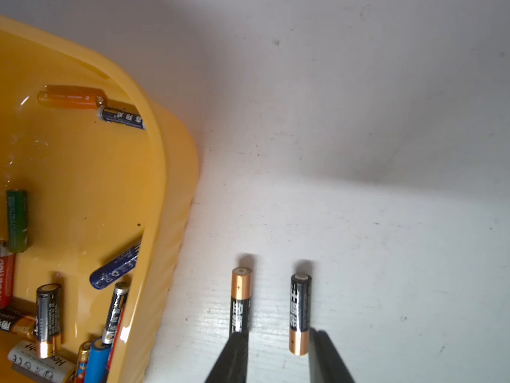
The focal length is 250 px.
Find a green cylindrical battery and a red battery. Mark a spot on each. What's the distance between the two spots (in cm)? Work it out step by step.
Green cylindrical battery: at (14, 195), depth ≈ 18.0 cm
Red battery: at (2, 283), depth ≈ 18.9 cm
Difference across the image ≈ 6.4 cm
Depth difference = 18.9 − 18.0 = 0.9 cm
Total distance = √(difference across the image² + depth difference²) = √(6.4² + 0.9²) = 6.5 cm
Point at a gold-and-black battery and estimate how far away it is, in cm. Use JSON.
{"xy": [301, 282], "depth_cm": 16.2}
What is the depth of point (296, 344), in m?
0.165
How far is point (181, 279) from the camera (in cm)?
18.3
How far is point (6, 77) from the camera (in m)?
0.164
